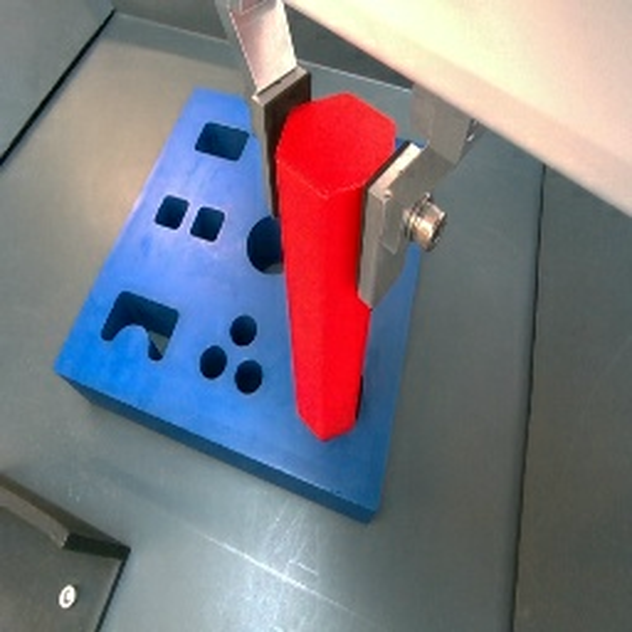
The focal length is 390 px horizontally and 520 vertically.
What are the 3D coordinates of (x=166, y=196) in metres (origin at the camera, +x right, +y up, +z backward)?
(-0.118, 0.074, -0.318)

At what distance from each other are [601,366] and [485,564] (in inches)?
5.08

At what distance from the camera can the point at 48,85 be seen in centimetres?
45.0

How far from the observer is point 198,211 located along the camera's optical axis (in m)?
0.311

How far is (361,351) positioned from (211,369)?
13.8 cm

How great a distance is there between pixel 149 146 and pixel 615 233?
0.440m

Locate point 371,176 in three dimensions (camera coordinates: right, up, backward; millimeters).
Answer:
(18, 30, -112)

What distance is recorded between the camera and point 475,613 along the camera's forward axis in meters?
0.246

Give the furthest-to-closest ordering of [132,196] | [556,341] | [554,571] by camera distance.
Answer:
[132,196] > [556,341] > [554,571]

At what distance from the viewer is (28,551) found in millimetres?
264

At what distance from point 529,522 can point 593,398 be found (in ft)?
0.249

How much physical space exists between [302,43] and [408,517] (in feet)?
1.307

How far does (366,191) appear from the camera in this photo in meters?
0.113

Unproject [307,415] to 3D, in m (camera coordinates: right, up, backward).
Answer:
(-0.001, -0.044, -0.227)

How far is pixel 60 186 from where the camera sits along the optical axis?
0.396m

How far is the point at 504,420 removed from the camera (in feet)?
0.956

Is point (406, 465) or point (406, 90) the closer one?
point (406, 465)

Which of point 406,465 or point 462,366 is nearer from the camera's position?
point 406,465

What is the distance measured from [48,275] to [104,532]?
0.632ft

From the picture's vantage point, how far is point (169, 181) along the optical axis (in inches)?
12.75

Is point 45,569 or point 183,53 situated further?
point 183,53

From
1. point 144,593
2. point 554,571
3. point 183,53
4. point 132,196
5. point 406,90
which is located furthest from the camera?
point 183,53

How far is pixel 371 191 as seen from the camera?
0.108 m
